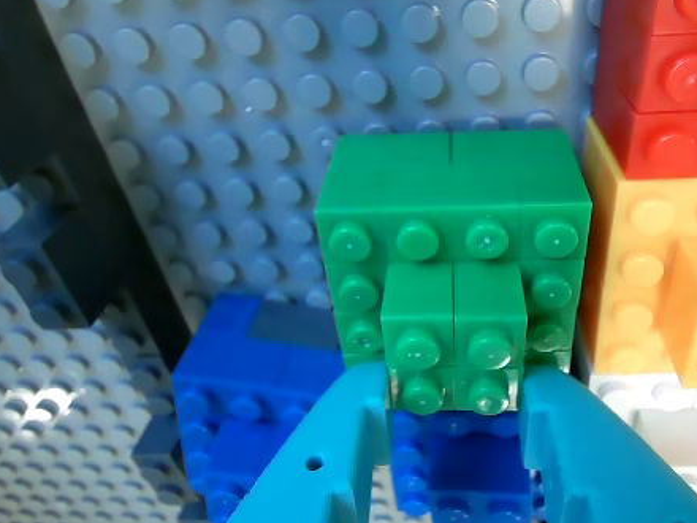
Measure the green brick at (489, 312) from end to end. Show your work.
Actual size ≈ 1.2 cm
Opposite edges: (489, 263), (491, 368)
Size in the image = √((491 − 489)² + (368 − 263)²) = 105 px
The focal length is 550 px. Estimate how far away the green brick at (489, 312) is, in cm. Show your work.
Depth = focal length × actual size ÷ size in the image = 550 × 1.2 ÷ 105 = 6.3 cm
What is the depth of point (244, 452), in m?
0.08
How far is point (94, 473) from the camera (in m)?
0.14
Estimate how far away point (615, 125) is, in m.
0.07
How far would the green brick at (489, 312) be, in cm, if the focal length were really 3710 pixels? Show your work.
Depth = focal length × actual size ÷ size in the image = 3710 × 1.2 ÷ 105 = 42.4 cm
